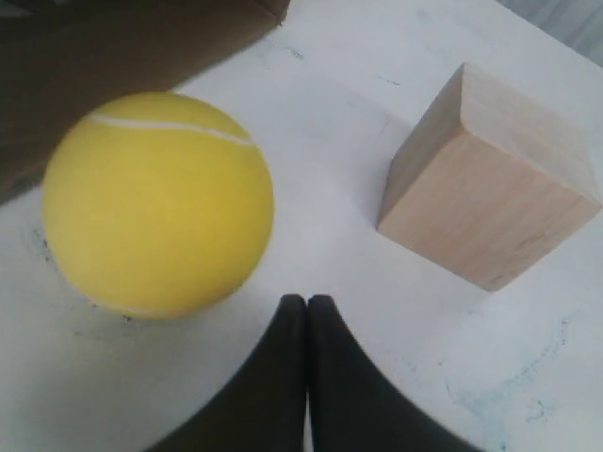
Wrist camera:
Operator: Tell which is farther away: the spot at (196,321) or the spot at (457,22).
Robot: The spot at (457,22).
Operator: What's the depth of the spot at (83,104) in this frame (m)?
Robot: 0.175 m.
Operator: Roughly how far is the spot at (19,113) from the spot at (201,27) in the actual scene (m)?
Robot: 0.111 m.
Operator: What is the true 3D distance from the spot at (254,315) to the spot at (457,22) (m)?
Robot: 0.395 m.
